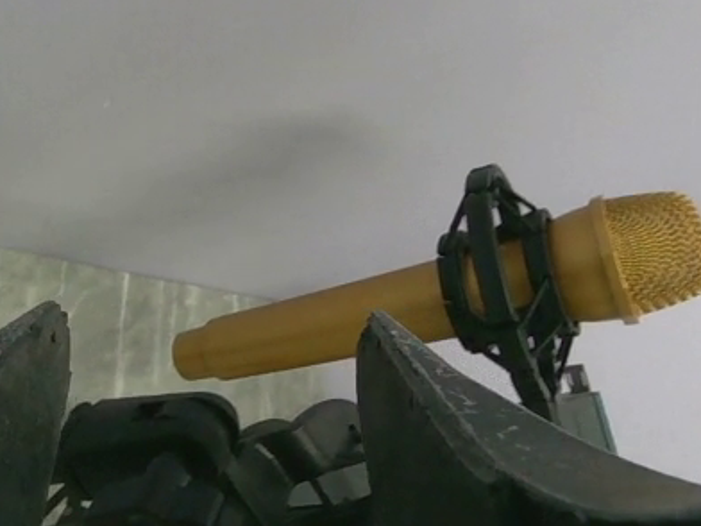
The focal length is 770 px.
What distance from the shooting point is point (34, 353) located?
0.377 feet

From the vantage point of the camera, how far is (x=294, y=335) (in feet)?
1.137

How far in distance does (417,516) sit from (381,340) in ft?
0.113

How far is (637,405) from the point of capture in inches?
30.85

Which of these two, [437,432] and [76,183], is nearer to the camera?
[437,432]

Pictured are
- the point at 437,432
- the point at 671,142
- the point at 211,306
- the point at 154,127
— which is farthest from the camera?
the point at 211,306

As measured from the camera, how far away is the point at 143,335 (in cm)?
57.8

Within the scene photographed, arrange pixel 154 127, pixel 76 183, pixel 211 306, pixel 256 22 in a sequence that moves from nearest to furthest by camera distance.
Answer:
pixel 256 22 < pixel 154 127 < pixel 76 183 < pixel 211 306

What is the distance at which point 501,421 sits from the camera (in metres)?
0.095

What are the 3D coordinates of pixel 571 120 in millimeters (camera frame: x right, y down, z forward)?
(127, -83, 468)

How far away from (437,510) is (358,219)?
1.615ft

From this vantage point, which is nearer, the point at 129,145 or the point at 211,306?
the point at 129,145

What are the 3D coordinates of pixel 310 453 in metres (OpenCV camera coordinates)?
(-0.010, 0.046, 0.189)

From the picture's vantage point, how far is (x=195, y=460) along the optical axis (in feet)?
0.521

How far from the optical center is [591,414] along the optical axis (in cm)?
55.0

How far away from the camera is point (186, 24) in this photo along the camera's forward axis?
0.289m

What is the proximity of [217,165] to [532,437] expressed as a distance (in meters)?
0.359

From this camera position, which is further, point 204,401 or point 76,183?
point 76,183

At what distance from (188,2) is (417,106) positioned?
163mm

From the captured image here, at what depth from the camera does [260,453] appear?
18.2cm

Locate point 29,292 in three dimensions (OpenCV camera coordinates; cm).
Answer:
(-20.7, 1.9, 47.5)

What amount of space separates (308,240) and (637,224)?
33.9 cm

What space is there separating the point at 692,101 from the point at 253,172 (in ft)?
0.855
